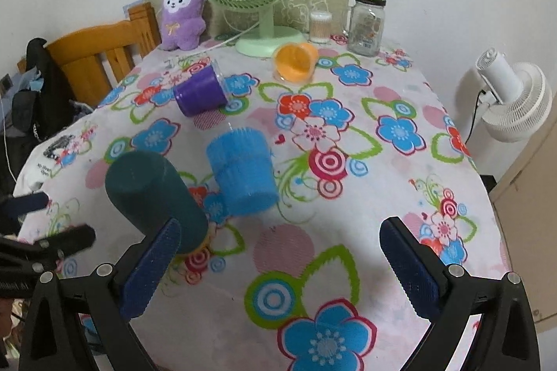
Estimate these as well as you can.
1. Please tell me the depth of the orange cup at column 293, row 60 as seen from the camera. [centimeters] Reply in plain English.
In this image, the depth of the orange cup at column 293, row 60 is roughly 43.5 cm.
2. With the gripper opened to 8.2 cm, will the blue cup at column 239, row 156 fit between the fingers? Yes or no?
yes
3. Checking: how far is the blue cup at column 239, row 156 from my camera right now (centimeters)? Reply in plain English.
Along the camera's viewing axis, the blue cup at column 239, row 156 is 22.7 cm out.
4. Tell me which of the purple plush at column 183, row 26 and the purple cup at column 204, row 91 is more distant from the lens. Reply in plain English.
Between the purple plush at column 183, row 26 and the purple cup at column 204, row 91, the more distant from the lens is the purple plush.
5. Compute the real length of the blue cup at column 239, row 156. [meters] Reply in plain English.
The maximum extent of the blue cup at column 239, row 156 is roughly 0.086 m.
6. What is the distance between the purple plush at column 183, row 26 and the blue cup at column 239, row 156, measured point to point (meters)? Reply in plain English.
The distance separating the purple plush at column 183, row 26 and the blue cup at column 239, row 156 is roughly 0.482 m.
